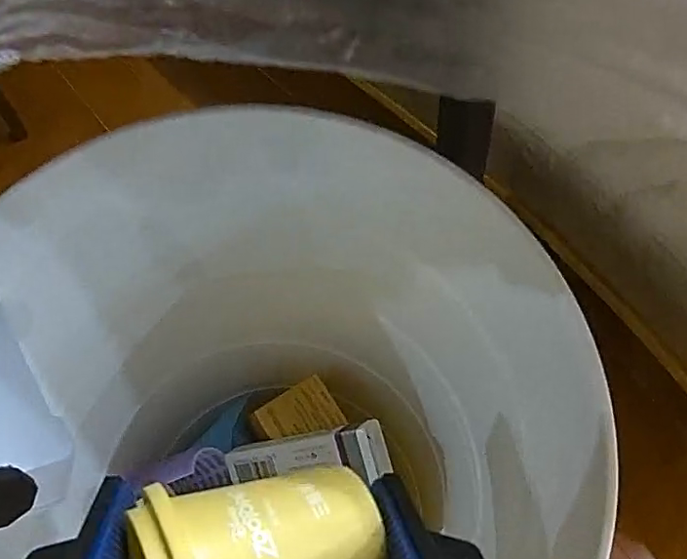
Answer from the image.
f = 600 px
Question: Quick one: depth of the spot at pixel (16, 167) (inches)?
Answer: approximately 44.1 inches

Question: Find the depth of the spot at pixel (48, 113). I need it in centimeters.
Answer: approximately 118.2 centimeters

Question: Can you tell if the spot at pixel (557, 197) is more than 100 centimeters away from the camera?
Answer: nope

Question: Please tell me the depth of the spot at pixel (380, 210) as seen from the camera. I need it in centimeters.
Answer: approximately 21.6 centimeters

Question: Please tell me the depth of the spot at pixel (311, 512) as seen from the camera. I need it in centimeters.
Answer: approximately 9.8 centimeters

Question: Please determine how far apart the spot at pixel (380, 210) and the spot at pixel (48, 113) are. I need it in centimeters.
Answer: approximately 121.7 centimeters

